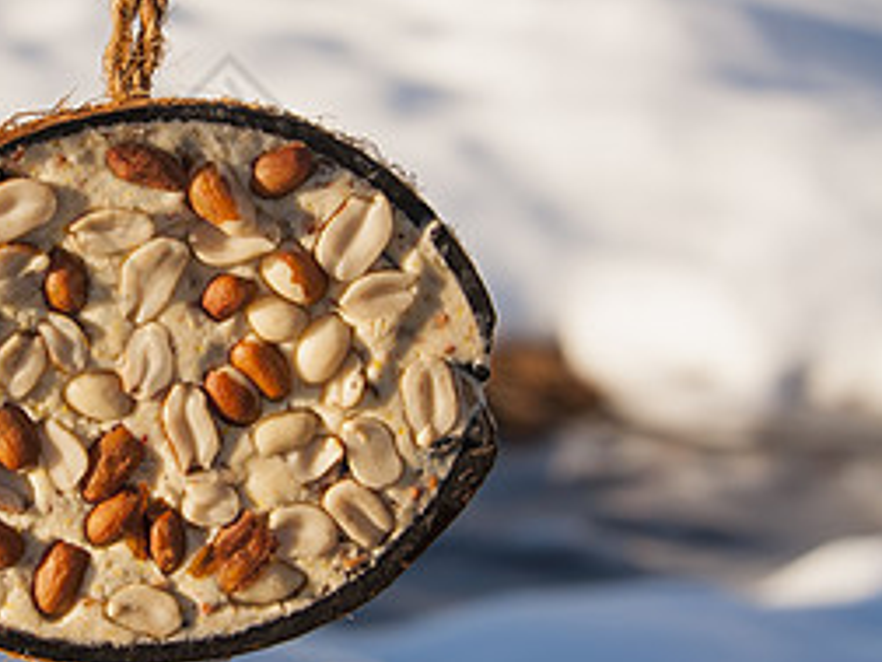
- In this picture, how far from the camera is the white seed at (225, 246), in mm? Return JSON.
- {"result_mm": 371}
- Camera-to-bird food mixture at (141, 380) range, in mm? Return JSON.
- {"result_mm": 375}
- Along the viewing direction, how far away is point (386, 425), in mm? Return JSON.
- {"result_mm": 380}
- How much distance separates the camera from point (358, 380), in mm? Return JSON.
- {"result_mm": 377}
